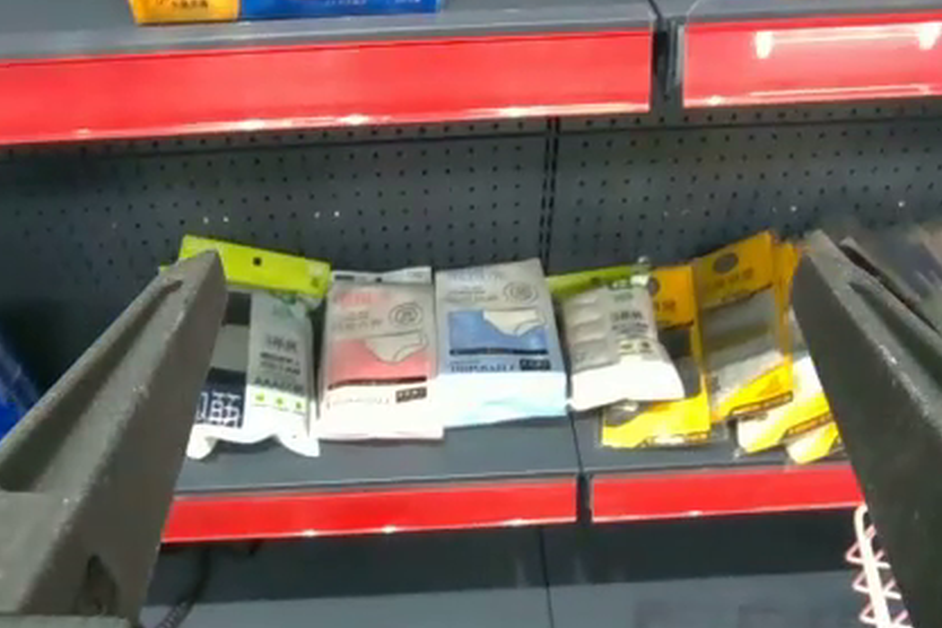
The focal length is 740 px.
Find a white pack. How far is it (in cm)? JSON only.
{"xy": [376, 362], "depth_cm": 72.0}
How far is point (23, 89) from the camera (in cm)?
35.9
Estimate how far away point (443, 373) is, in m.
0.697
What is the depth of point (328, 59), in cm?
35.6
